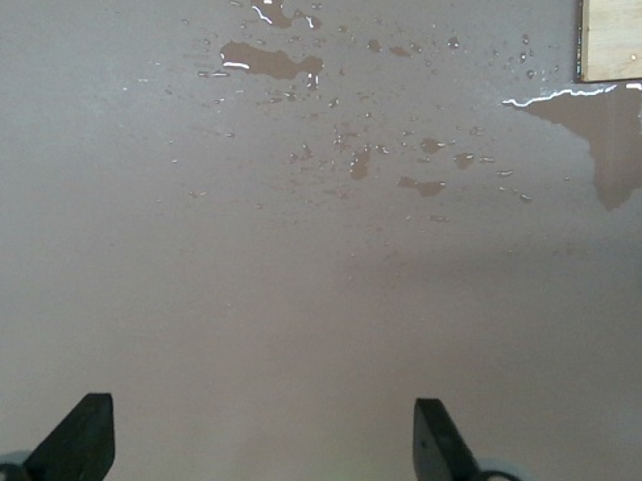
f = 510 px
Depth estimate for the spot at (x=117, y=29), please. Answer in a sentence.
Measured from the camera, the spot at (x=117, y=29) is 567 millimeters away.
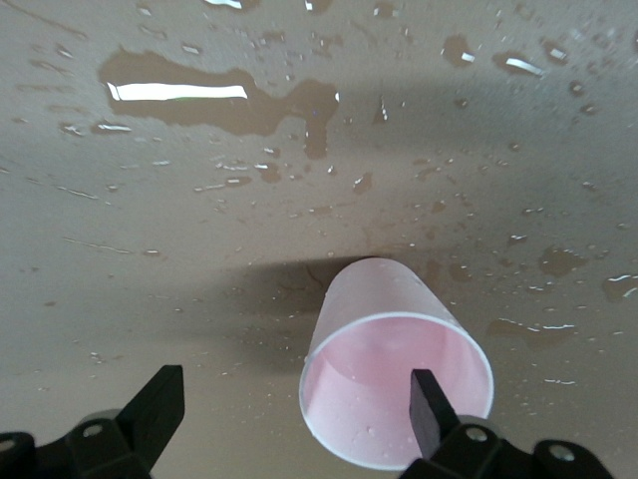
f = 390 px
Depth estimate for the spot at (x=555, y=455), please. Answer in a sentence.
Measured from the camera, the spot at (x=555, y=455) is 94 millimeters away.
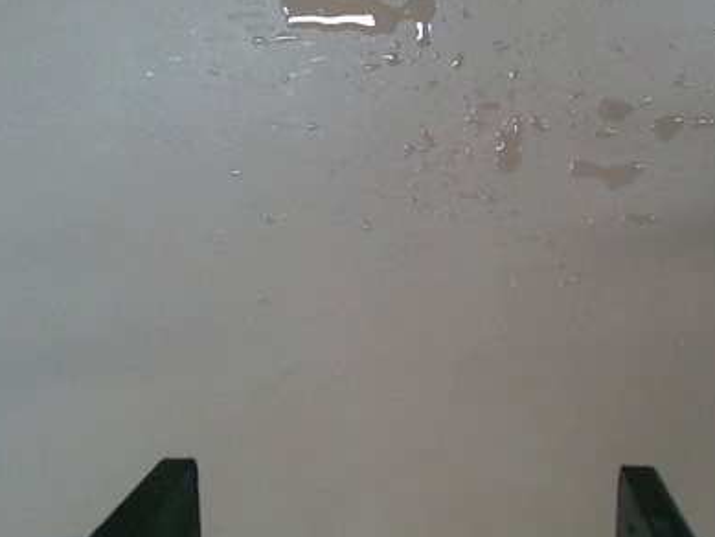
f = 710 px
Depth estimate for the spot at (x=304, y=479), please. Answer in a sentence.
Measured from the camera, the spot at (x=304, y=479) is 657 millimeters away.
